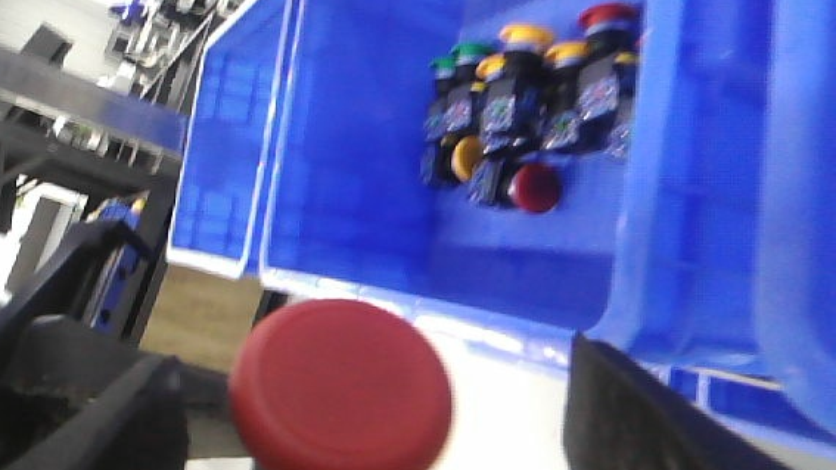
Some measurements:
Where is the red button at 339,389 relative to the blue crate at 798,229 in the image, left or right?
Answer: left
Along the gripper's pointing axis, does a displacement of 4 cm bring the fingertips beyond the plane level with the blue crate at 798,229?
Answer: no
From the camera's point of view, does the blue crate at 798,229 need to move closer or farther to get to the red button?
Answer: closer
